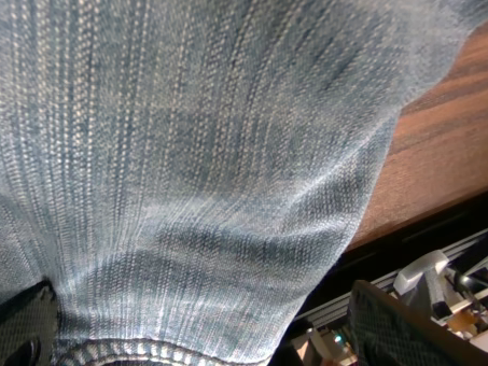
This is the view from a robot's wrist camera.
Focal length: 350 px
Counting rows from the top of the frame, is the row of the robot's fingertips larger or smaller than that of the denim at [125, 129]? larger
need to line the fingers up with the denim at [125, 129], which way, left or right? left
